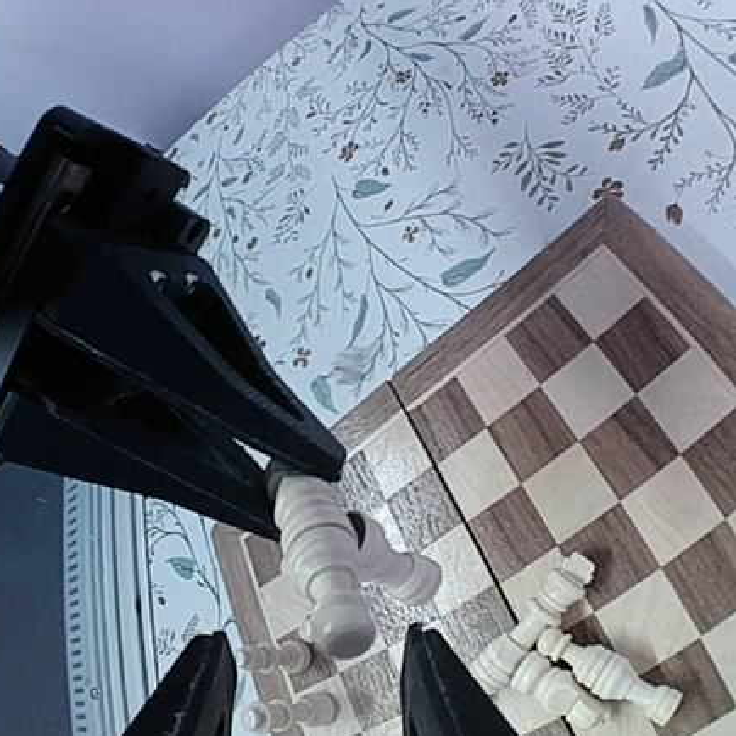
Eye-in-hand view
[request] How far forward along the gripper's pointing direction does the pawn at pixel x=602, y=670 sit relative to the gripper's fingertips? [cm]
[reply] 3.8 cm.
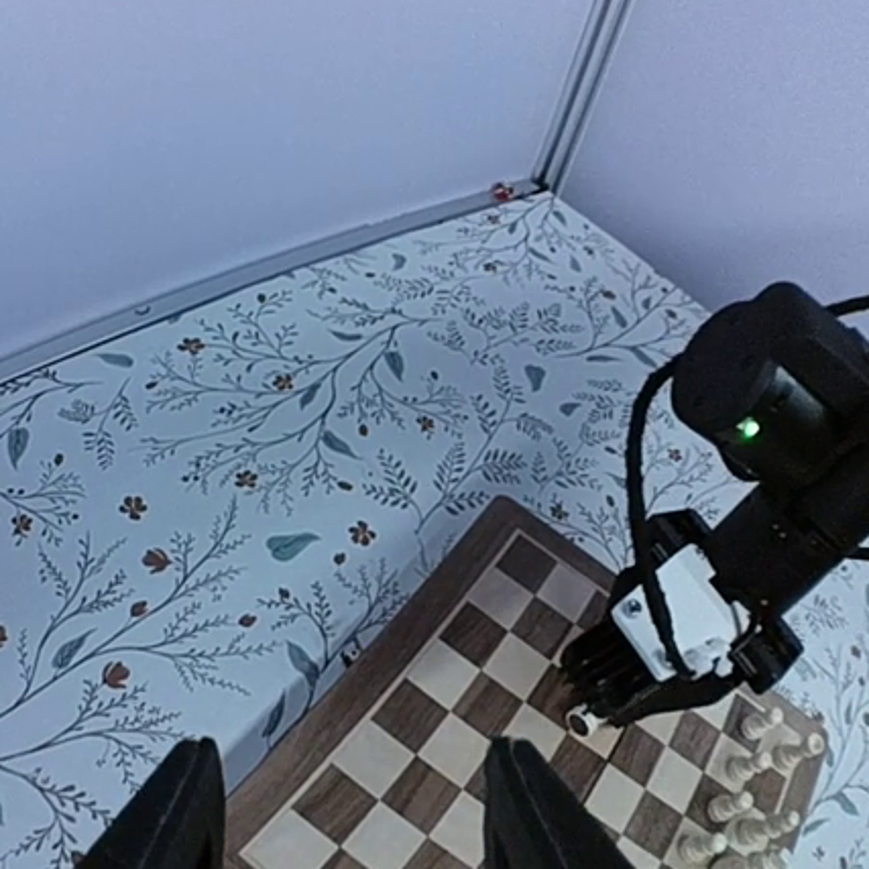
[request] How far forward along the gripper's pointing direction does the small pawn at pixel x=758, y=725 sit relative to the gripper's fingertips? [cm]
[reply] 16.6 cm.
